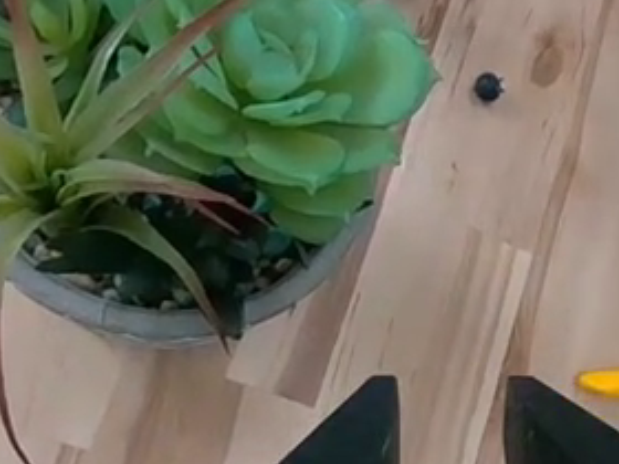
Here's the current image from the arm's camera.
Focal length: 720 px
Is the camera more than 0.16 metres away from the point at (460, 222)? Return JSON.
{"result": true}
